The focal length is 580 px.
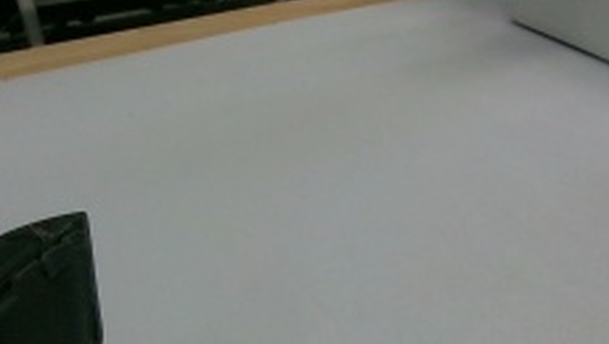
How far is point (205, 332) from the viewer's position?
211 millimetres

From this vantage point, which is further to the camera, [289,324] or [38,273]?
[289,324]

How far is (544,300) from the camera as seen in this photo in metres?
0.225

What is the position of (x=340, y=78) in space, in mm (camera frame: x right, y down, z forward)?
(25, -63, 394)

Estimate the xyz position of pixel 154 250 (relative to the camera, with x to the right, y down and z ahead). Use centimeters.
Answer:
(-6.4, 3.4, 24.8)

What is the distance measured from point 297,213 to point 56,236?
19.5 cm

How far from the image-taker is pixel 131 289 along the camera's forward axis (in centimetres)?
22.9

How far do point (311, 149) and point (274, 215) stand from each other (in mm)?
60

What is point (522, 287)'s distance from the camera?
231 millimetres

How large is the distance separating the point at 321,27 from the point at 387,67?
0.087 metres

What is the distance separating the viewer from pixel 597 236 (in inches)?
10.16

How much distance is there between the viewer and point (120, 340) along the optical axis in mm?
208

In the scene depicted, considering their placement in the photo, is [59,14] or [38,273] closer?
[38,273]

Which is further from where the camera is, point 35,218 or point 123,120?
point 123,120

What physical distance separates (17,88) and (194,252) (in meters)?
0.204

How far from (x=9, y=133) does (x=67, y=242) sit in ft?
0.931

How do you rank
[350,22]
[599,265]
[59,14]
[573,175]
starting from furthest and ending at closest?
[59,14] > [350,22] > [573,175] > [599,265]

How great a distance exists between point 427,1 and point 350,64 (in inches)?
6.34

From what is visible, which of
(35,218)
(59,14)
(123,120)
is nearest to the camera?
(35,218)

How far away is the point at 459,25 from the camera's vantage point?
478 mm

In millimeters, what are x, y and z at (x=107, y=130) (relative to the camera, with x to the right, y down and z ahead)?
(-111, -23, 332)

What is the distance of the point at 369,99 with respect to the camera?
0.367 meters

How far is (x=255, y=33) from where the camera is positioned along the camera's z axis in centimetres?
45.8
